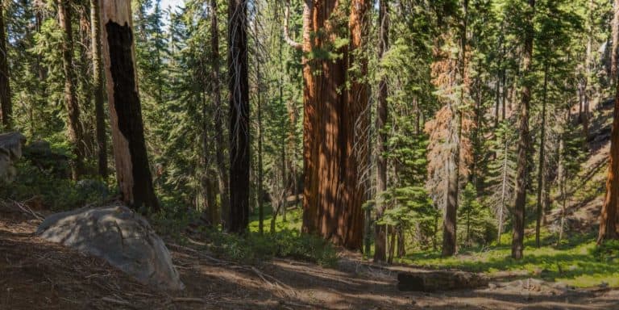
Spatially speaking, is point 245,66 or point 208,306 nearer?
point 208,306

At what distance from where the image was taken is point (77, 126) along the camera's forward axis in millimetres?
13422

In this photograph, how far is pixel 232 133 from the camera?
7922 millimetres

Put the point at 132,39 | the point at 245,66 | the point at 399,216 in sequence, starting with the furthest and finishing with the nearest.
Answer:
the point at 399,216, the point at 245,66, the point at 132,39

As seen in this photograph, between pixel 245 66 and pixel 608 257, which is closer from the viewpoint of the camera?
pixel 245 66

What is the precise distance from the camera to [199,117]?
20031 mm

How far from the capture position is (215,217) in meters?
21.9

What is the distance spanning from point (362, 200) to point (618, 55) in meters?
26.0

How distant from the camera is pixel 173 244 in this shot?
247 inches

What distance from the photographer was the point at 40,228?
484cm

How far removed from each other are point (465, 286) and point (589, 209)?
2871 cm

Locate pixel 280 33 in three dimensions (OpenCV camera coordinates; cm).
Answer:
(-65, -277, 892)

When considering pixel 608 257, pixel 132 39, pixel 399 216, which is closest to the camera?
pixel 132 39

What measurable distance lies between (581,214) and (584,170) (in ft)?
21.2

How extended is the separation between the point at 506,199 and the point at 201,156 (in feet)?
79.8

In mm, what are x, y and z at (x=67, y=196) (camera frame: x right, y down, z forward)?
(-4287, 735, 6914)

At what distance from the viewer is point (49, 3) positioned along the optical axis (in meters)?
11.7

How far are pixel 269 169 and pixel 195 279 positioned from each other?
1522 inches

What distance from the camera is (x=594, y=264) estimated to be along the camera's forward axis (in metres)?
15.0

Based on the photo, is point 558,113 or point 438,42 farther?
point 558,113

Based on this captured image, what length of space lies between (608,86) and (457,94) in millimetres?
39852

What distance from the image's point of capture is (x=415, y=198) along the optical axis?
36.8 ft

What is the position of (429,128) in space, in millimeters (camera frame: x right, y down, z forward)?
(6823, -1493, 22266)
